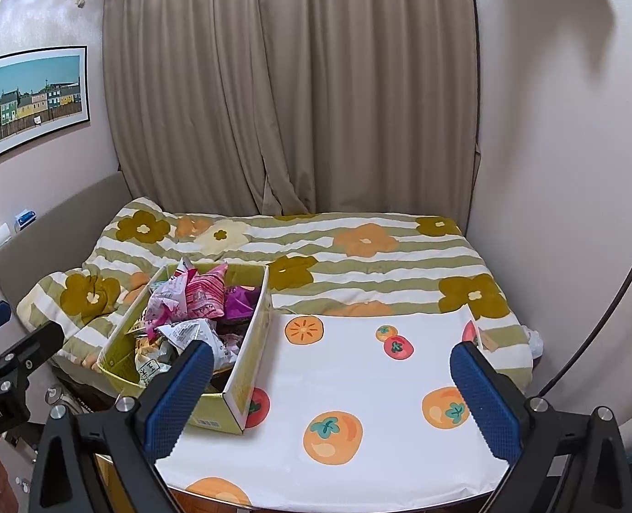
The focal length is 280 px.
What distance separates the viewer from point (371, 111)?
4.133 ft

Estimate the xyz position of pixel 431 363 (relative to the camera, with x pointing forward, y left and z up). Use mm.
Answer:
(467, -214, -199)

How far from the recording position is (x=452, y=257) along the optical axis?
1.066 m

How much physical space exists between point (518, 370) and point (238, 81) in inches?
65.91

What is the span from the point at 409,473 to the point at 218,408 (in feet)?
0.930

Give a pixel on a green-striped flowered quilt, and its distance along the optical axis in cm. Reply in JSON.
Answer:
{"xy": [352, 253], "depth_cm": 115.5}

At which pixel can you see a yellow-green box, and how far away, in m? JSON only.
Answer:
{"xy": [124, 359], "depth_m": 0.398}

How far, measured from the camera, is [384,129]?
1339 millimetres

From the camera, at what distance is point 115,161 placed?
1.387 metres

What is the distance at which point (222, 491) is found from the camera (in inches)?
10.98

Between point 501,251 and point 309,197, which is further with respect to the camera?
point 309,197

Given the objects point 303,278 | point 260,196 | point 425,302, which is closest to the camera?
point 425,302

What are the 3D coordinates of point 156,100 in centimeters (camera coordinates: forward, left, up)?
(124.7, 92.6, 90.0)

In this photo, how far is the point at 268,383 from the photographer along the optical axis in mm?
455

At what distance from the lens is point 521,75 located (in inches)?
28.05

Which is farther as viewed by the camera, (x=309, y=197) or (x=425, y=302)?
(x=309, y=197)

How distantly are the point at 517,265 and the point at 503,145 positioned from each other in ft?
1.764

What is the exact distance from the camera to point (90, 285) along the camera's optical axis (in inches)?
34.57

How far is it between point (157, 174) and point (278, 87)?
0.890m

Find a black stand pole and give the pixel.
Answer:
[615, 301]
